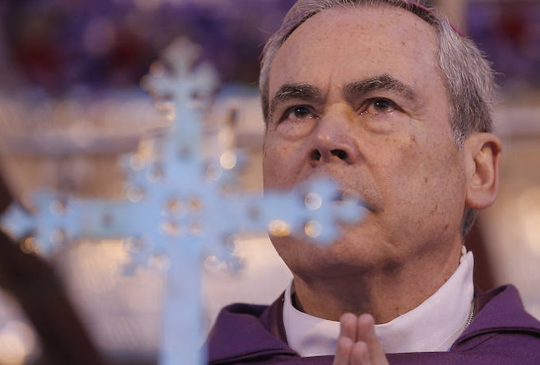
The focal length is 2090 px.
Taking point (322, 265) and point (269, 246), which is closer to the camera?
point (322, 265)

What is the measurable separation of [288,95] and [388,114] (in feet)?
0.76

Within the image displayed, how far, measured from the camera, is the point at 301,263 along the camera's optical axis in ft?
13.6

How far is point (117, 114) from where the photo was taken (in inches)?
464

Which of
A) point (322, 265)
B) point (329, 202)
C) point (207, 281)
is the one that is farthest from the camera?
point (207, 281)

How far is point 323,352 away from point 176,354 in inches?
42.3

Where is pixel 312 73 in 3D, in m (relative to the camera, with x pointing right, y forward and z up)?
(0.09, 4.34, 0.23)

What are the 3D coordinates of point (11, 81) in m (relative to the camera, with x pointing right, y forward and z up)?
(-1.45, 11.71, 0.56)

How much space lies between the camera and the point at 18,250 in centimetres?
837

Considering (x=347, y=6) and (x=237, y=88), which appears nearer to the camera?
(x=347, y=6)

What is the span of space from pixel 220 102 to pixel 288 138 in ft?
22.5

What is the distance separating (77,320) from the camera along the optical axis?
929 centimetres

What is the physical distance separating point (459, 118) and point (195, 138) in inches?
46.2

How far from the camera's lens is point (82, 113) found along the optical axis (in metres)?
11.7

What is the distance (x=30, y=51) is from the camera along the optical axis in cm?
1194

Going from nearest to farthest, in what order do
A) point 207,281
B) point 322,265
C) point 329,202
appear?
1. point 329,202
2. point 322,265
3. point 207,281

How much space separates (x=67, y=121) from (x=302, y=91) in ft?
24.4

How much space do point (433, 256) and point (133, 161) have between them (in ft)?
3.47

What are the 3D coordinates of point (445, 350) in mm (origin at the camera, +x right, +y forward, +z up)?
(373, 4440, -356)

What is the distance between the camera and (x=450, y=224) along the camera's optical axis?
14.6 ft

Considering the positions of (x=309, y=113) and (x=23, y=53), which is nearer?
(x=309, y=113)

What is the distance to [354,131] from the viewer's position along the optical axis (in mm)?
4162

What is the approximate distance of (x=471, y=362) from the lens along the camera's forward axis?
14.1 ft
